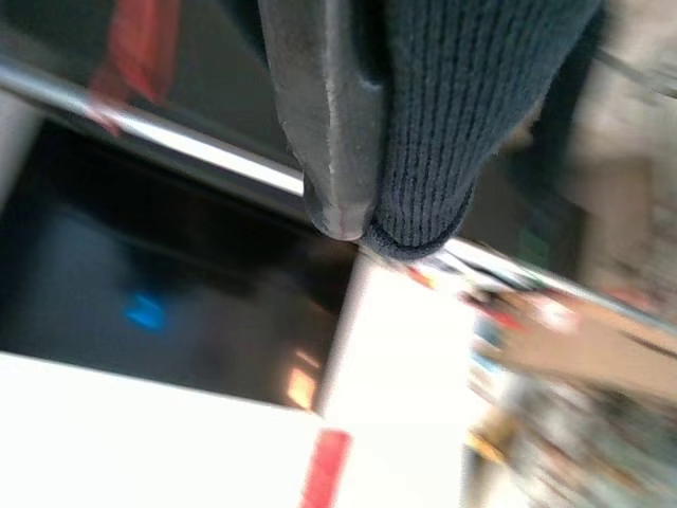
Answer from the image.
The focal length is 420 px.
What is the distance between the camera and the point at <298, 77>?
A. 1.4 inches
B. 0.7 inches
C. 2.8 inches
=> C
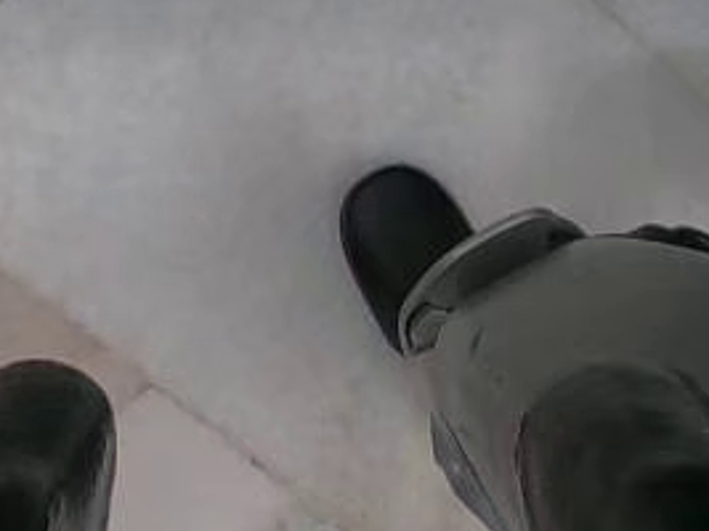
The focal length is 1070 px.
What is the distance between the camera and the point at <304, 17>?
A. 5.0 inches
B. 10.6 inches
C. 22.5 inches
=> C
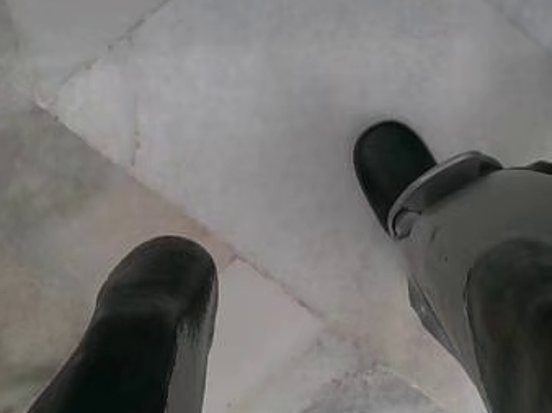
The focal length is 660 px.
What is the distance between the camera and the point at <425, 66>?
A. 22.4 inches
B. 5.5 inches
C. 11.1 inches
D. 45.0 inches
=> A
